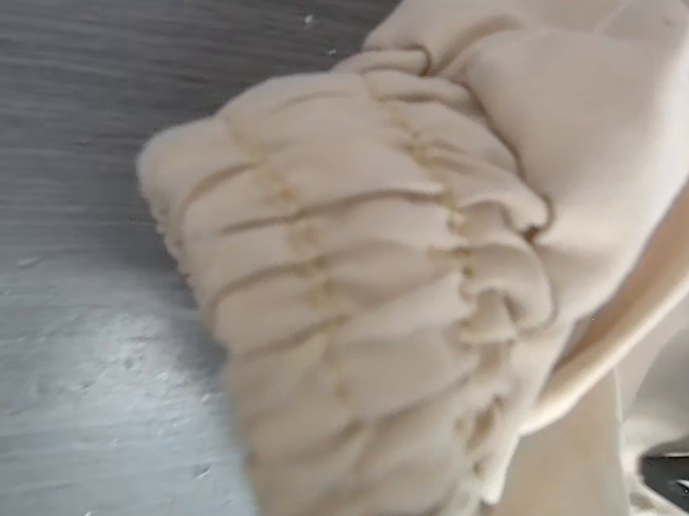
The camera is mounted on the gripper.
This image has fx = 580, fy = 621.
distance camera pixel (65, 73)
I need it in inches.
6.3 inches

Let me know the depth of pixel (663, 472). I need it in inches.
11.8 inches

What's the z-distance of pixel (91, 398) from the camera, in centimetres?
20.3 centimetres

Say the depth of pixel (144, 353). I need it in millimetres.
204 millimetres

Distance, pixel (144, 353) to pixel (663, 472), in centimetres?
25.0 centimetres

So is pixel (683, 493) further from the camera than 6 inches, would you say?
yes

